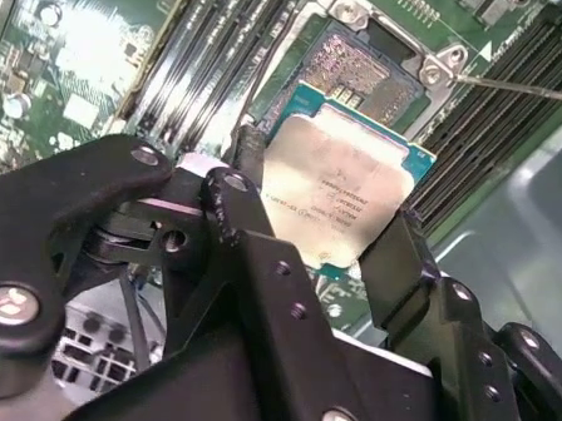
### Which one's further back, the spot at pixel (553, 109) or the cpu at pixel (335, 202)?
The spot at pixel (553, 109) is farther.

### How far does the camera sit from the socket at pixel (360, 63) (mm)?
212 mm.

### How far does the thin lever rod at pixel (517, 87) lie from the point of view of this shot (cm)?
It's 22.0 cm away.

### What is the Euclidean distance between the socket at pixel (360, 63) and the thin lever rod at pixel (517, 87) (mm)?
72 mm or so.

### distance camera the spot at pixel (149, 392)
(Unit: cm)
That's 6.2 cm.

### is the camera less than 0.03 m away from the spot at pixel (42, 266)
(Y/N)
N

